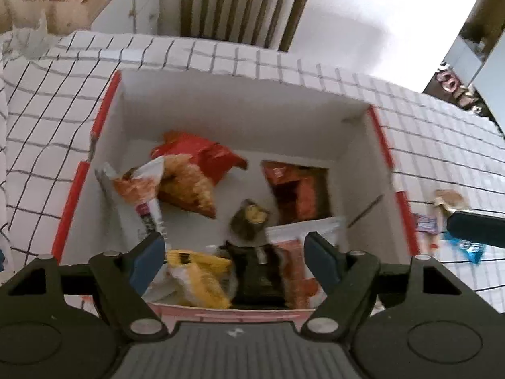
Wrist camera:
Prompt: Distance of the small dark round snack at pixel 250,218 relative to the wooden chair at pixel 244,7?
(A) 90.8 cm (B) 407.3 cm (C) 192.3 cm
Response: (A)

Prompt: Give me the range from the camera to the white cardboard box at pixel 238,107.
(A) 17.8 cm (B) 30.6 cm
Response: (B)

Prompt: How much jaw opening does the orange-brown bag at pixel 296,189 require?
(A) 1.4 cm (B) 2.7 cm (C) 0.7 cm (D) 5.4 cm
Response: (D)

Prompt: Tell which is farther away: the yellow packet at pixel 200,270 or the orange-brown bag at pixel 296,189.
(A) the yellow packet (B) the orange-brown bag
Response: (B)

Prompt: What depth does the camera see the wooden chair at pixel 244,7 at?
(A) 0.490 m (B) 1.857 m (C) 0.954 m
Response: (C)

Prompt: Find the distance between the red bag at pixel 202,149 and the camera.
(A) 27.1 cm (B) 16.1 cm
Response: (A)

